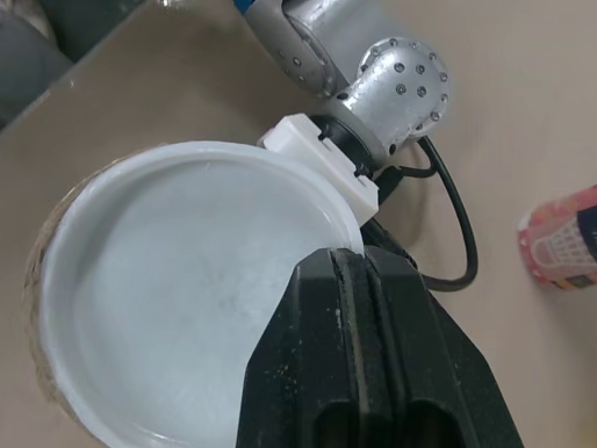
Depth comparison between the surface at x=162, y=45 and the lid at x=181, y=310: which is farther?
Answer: surface at x=162, y=45
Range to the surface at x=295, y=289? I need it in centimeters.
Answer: 8.3
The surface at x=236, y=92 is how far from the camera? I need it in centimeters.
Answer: 27.5
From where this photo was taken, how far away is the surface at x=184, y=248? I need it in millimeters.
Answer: 104
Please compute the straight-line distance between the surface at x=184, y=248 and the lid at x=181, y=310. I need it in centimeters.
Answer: 1.4
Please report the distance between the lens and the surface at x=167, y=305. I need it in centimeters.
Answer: 10.3
